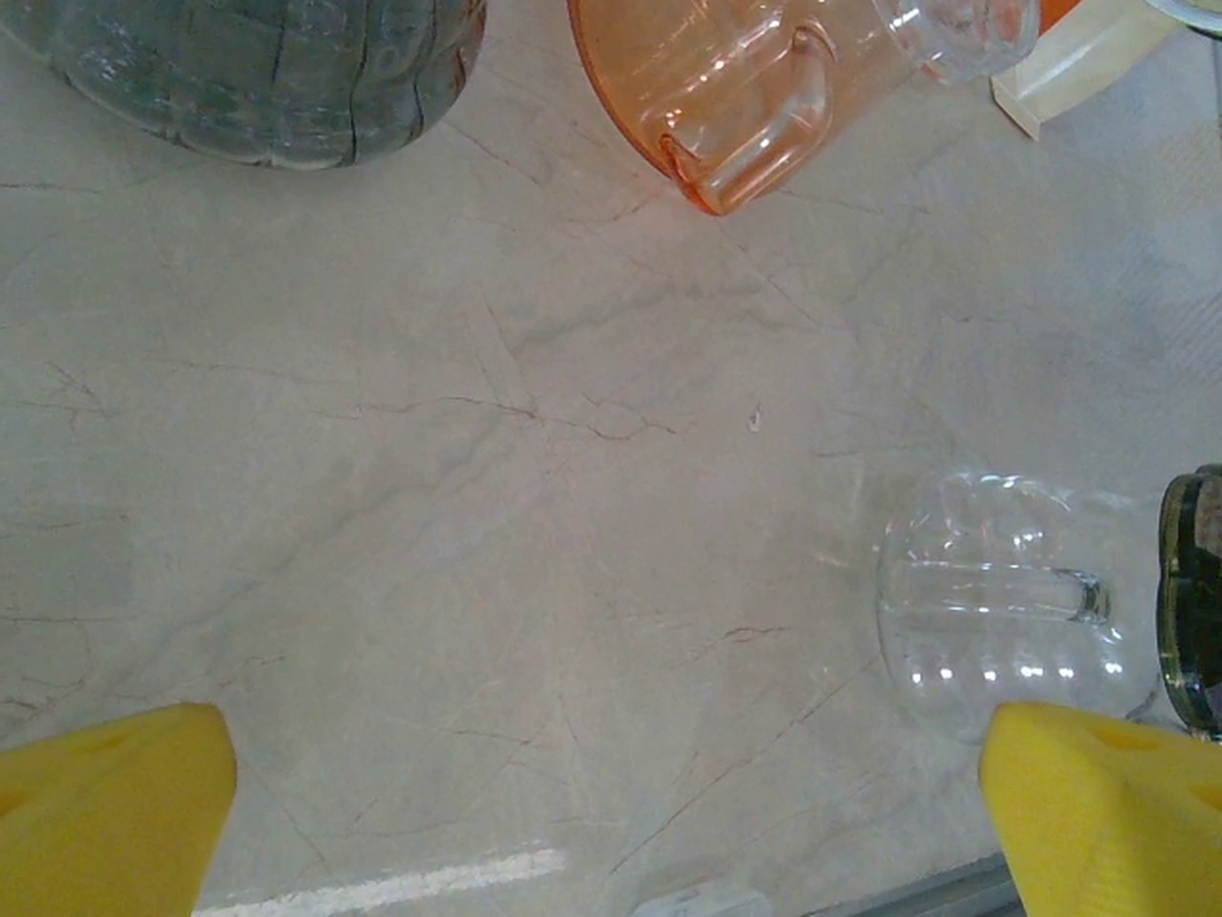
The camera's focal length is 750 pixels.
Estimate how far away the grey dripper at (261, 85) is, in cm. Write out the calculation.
Physical size ≈ 7.8 cm
Edge pixels: (69, 85), (464, 85)
Size in the image = 464 - 69 = 395 px
Distance from the camera = focal length * physical size / size in the image = 750 * 7.8 / 395 = 14.8 cm
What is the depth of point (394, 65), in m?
0.151
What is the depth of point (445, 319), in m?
0.191
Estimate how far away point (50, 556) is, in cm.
13.8
